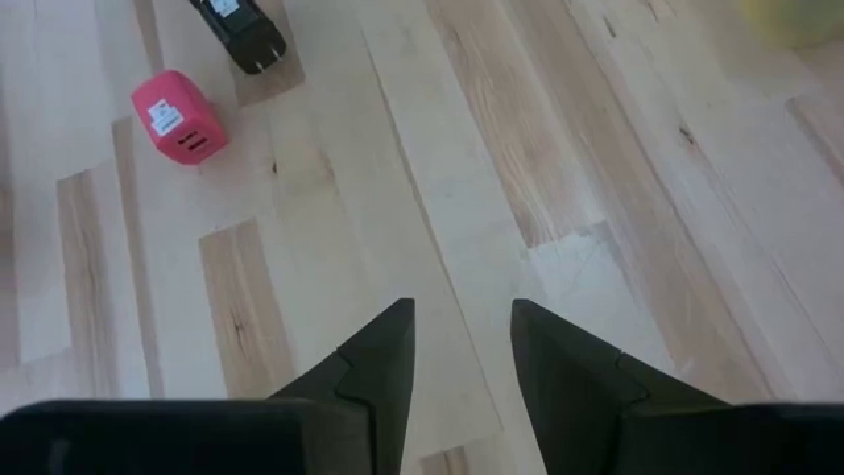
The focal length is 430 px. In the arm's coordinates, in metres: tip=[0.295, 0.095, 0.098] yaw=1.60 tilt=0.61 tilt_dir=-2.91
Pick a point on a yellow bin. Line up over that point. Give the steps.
Yellow bin: at (798, 21)
Spot straight below the gripper: (477, 328)
Gap right in the image ~ 0.175 m
Gap up in the image ~ 0.159 m
Image right, in the arm's axes = (cos(yaw), sin(yaw)) = (cos(1.60), sin(1.60)) = (-0.029, 1.000)
Image up, in the arm's axes = (-sin(yaw), cos(yaw)) = (-1.000, -0.029)
Move = gap right * image right + gap up * image up = 0.175 * (-0.029, 1.000) + 0.159 * (-1.000, -0.029) = (-0.164, 0.170) m
Goal = tip + move = (0.295, 0.095) + (-0.164, 0.170) = (0.131, 0.265) m
Length of the move = sqrt((-0.164)**2 + 0.170**2) = 0.236 m
Lined up to begin with (within 0.02 m)? 0.236 >= 0.02, so no
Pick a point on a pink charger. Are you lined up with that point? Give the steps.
Pink charger: at (174, 110)
Spot straight below the gripper: (477, 328)
Gap right in the image ~ -0.165 m
Gap up in the image ~ 0.119 m
Image right, in the arm's axes = (cos(yaw), sin(yaw)) = (cos(1.60), sin(1.60)) = (-0.029, 1.000)
Image up, in the arm's axes = (-sin(yaw), cos(yaw)) = (-1.000, -0.029)
Move = gap right * image right + gap up * image up = -0.165 * (-0.029, 1.000) + 0.119 * (-1.000, -0.029) = (-0.114, -0.168) m
Goal = tip + move = (0.295, 0.095) + (-0.114, -0.168) = (0.181, -0.073) m
Length of the move = sqrt((-0.114)**2 + (-0.168)**2) = 0.203 m
Lined up (within 0.02 m)? 0.203 >= 0.02, so no
